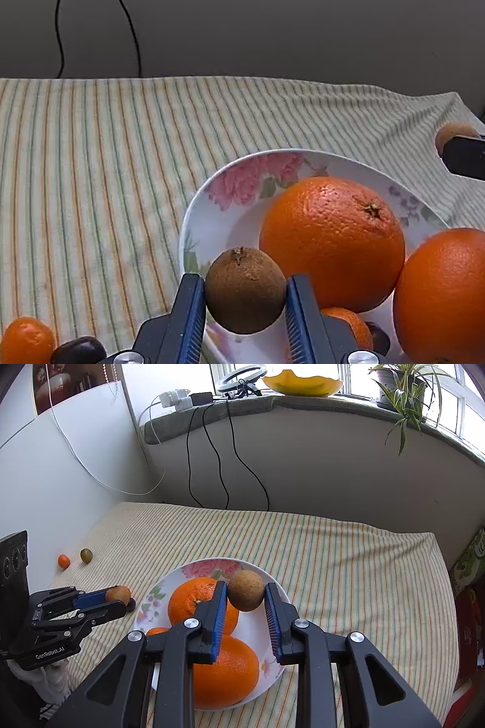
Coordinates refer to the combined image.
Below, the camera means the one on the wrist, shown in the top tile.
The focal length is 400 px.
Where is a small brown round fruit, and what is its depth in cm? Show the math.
Position in the image: (245, 290)
Edges: (214, 261), (274, 321)
Span in pixels = sqrt((274 - 214)^2 + (321 - 261)^2) = 85 px
Actual span: about 2.5 cm
Depth = focal length * actual span / span in pixels = 400 * 2.5 / 85 = 11.8 cm
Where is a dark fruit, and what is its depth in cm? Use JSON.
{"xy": [77, 357], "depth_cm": 13.9}
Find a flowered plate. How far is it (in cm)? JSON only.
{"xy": [215, 206], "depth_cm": 21.0}
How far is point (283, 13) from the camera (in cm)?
50.1
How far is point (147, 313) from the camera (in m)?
0.18
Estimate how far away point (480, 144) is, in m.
0.16
